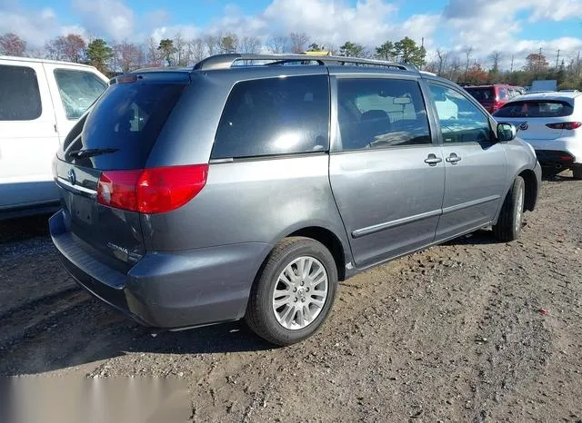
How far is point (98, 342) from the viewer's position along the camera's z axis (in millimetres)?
3303

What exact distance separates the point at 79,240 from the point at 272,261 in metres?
1.32

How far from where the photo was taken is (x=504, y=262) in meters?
4.74

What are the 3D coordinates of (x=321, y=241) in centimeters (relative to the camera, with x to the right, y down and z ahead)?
(21, 21, 337)

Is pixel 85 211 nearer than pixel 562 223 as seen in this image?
Yes

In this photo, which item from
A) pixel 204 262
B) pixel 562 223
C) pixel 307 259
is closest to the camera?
pixel 204 262

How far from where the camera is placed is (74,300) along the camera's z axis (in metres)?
3.92

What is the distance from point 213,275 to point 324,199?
894 mm

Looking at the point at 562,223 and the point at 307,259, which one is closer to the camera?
the point at 307,259

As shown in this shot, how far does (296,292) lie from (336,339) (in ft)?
1.57

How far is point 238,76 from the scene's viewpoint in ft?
9.48

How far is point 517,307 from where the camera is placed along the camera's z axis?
3.78 metres

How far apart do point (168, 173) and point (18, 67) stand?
13.1 ft

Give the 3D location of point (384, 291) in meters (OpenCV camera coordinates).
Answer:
(0.79, 0.68, 4.09)

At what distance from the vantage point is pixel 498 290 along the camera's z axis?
4.10 metres

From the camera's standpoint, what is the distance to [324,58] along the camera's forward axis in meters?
3.47

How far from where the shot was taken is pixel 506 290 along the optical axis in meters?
4.11

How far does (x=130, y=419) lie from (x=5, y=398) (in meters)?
0.77

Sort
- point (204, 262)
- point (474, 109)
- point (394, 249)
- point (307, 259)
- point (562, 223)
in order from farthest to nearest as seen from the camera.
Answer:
point (562, 223) > point (474, 109) > point (394, 249) > point (307, 259) > point (204, 262)

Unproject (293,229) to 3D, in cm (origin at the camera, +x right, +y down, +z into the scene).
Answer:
(1, 11, 298)

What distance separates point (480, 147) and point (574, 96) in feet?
18.4

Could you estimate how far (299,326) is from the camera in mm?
3229

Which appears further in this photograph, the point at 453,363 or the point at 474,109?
the point at 474,109
